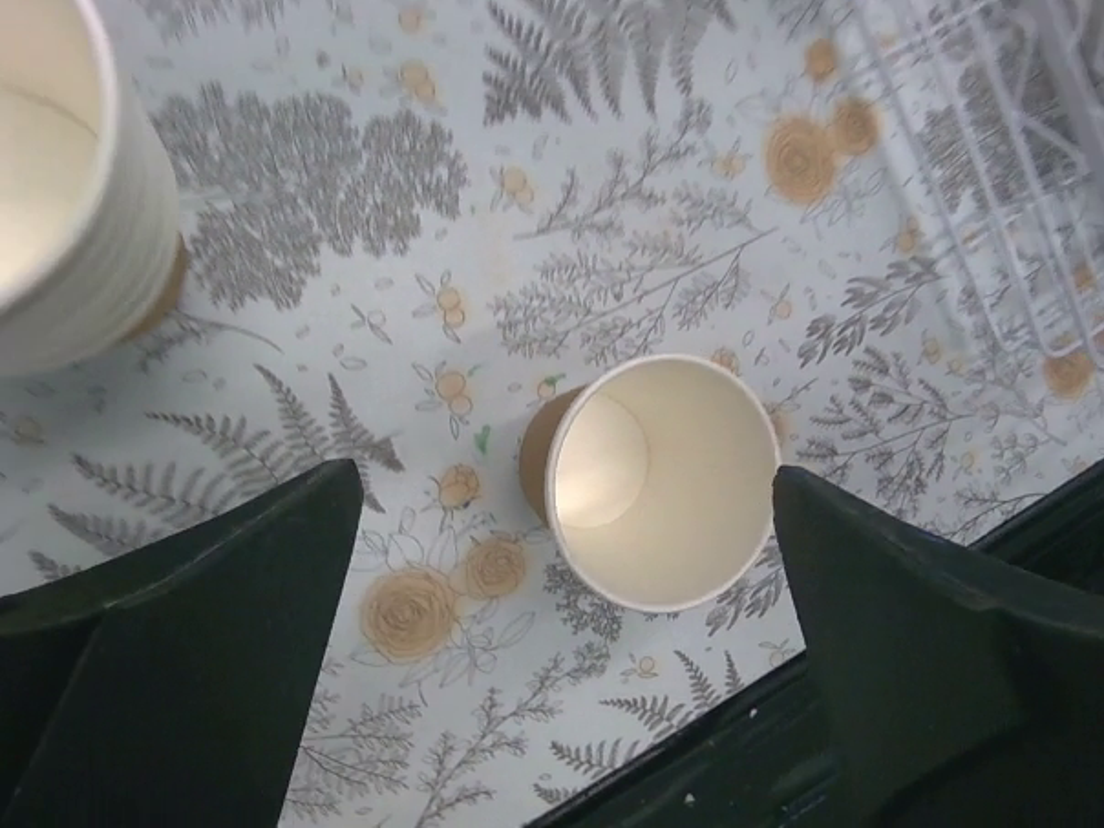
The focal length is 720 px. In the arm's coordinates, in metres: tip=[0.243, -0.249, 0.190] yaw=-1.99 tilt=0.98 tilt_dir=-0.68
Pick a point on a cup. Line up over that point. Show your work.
Cup: at (92, 247)
Where the gripper would land: (427, 457)
Error right in the image ≈ -0.089 m
Error up in the image ≈ 0.045 m
Image right, in the arm's axes = (cos(yaw), sin(yaw)) = (cos(-1.99), sin(-1.99)) = (-0.407, -0.913)
Image up, in the arm's axes = (-sin(yaw), cos(yaw)) = (0.913, -0.407)
Move = error right · image right + error up · image up = -0.089 · (-0.407, -0.913) + 0.045 · (0.913, -0.407) = (0.077, 0.063) m
New position = tip + move = (0.243, -0.249) + (0.077, 0.063) = (0.320, -0.186) m
Distance to move = √(0.077² + 0.063²) = 0.099 m
Lined up to begin with (within 0.02 m)? 0.099 ≥ 0.02, so no
